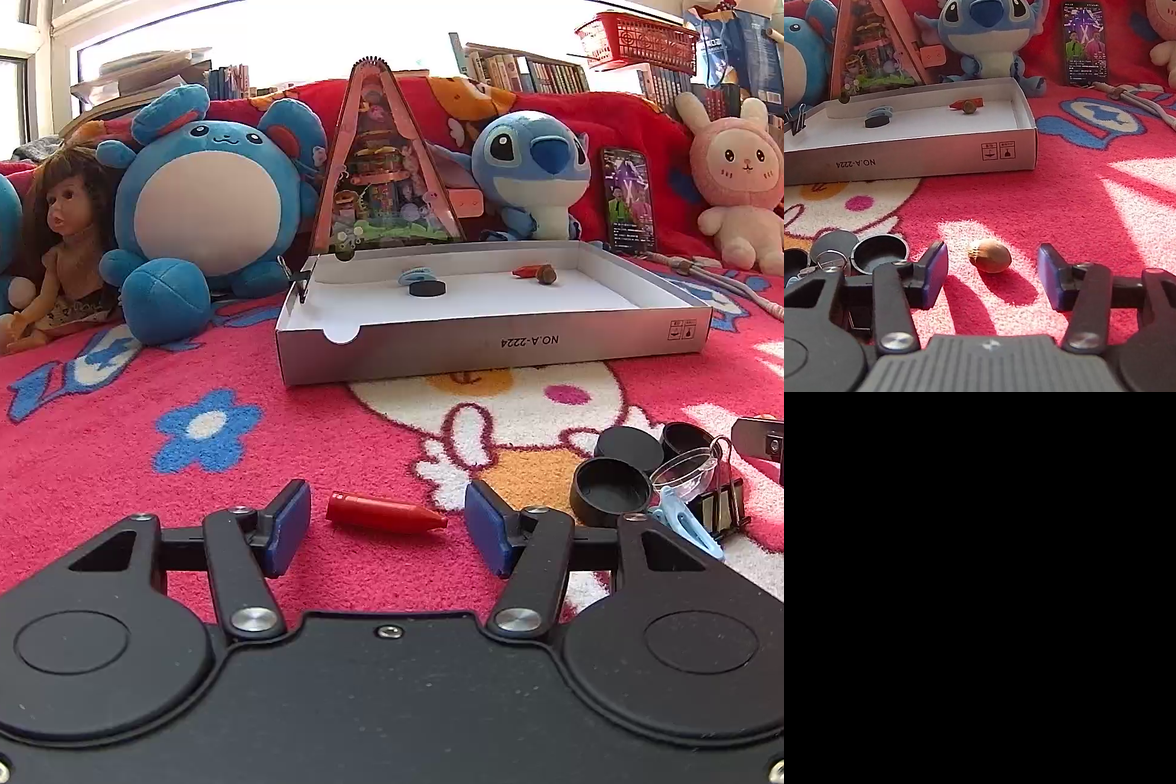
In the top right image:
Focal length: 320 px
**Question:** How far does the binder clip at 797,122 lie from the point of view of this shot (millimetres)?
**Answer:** 367 mm

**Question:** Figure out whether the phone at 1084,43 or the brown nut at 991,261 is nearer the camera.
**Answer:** The brown nut

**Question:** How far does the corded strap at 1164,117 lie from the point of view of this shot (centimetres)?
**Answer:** 33.2 cm

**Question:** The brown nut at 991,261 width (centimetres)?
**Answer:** 2.1 cm

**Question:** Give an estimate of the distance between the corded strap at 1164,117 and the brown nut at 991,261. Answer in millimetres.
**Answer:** 289 mm

